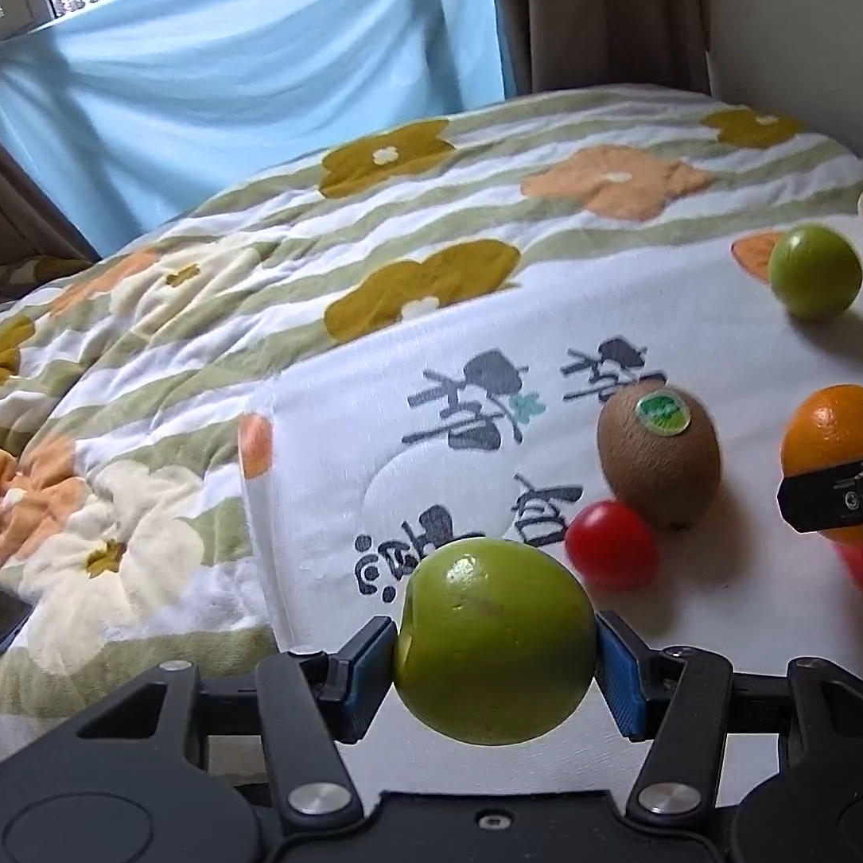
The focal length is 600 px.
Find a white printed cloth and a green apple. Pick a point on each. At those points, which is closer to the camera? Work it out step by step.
White printed cloth: at (665, 324), depth ≈ 30.9 cm
Green apple: at (495, 643), depth ≈ 12.2 cm
Comparison: 12.2 < 30.9
Closer: green apple
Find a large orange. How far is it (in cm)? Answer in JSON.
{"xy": [836, 436], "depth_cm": 16.5}
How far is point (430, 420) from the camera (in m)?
0.289
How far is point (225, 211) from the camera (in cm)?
98.5
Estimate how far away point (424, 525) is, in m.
0.251
